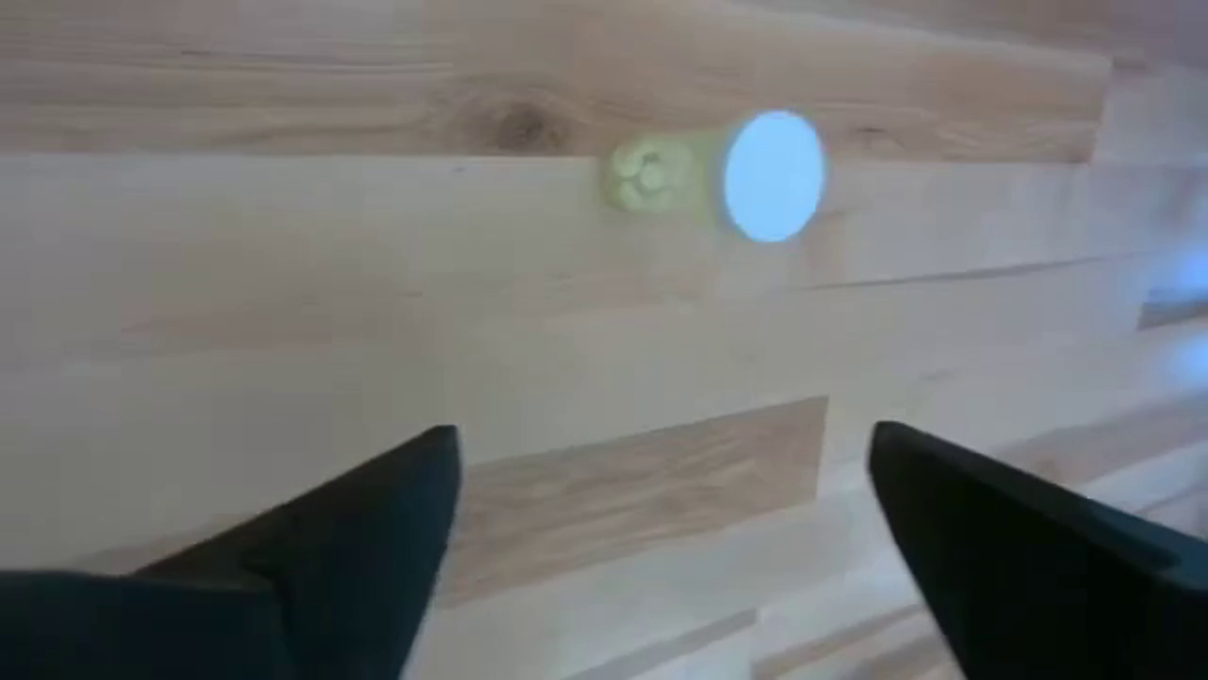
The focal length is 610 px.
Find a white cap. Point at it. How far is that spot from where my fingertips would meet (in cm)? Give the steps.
Where the fingertips would meet: at (666, 453), depth ≈ 11.0 cm
White cap: at (774, 167), depth ≈ 12.3 cm
Ahead = object depth - fingertip depth = 12.3 - 11.0 = 1.3 cm
Right of the fingertips ≈ 2.3 cm
Down from the fingertips ≈ -5.5 cm
Distance = √(ahead² + right² + down²) = √(1.3² + 2.3² + (-5.5)²) = 6.1 cm
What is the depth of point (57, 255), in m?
0.127
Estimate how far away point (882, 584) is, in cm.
29.0
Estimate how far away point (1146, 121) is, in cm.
28.4
